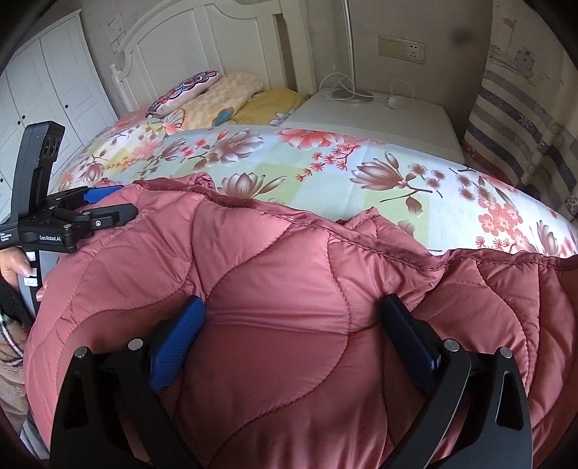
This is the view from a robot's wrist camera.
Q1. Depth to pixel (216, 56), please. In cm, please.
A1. 74.7

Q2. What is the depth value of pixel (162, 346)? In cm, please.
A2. 6.6

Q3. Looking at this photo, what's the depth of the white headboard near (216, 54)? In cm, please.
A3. 73.7

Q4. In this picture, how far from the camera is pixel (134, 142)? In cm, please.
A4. 33.2

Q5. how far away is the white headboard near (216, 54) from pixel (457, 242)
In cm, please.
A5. 116.0

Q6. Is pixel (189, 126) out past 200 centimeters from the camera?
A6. no

